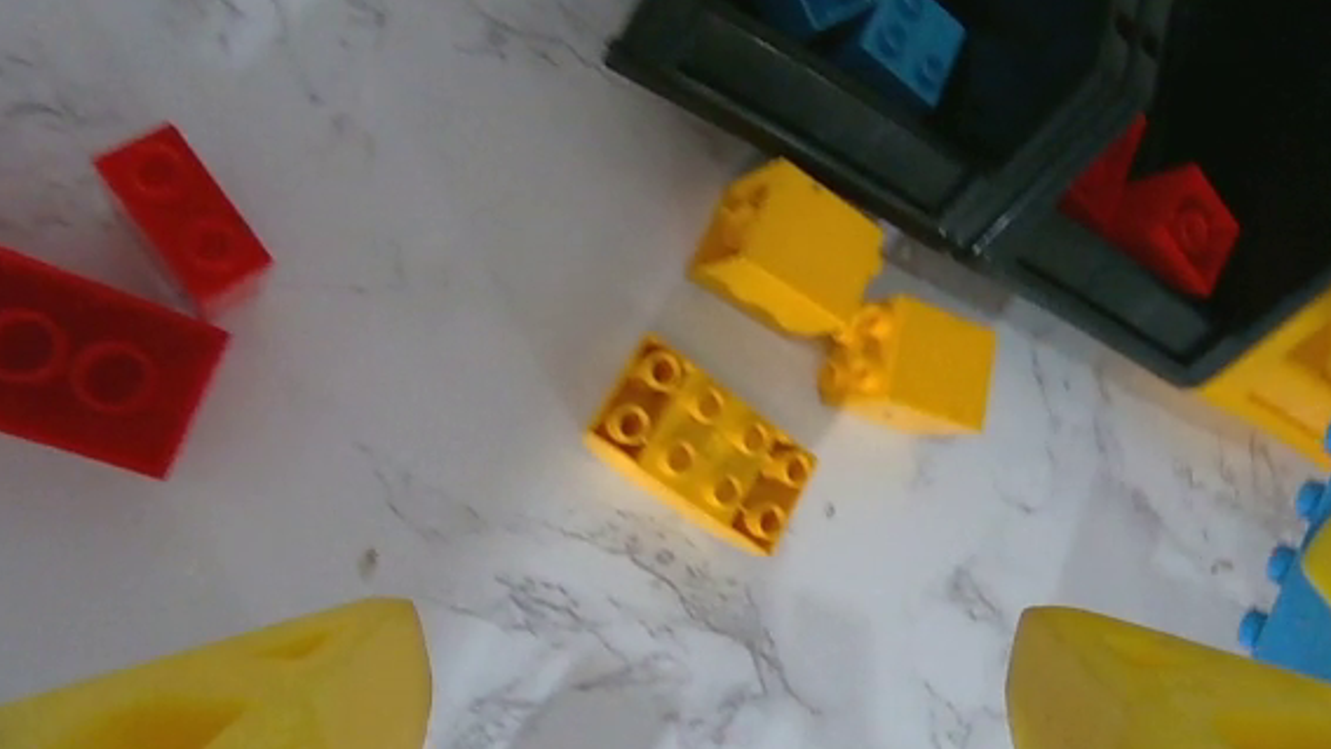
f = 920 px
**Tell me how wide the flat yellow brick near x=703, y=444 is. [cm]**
Approximately 3.3cm

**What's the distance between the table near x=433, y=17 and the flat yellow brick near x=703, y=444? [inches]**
Approximately 5.1in

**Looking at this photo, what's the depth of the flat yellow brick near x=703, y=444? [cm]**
Approximately 24.2cm

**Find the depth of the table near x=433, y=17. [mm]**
Approximately 234mm

